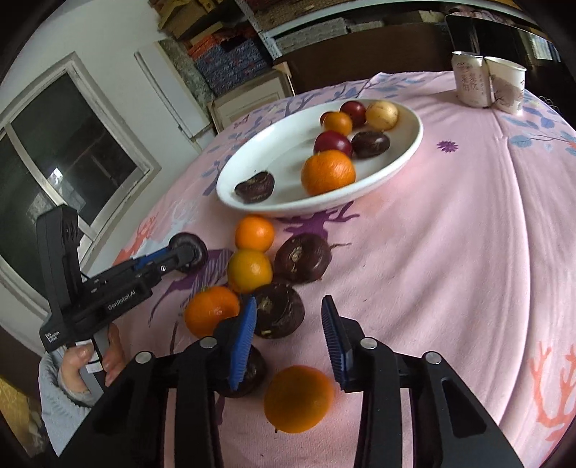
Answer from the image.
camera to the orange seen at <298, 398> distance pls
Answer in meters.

0.089 meters

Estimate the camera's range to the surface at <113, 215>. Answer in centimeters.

99.3 centimeters

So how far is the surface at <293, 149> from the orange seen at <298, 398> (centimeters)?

29.7 centimeters

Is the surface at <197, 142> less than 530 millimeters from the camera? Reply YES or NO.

NO

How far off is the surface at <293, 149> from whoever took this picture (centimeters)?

29.8 centimeters

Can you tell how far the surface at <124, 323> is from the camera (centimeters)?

24.7 centimeters

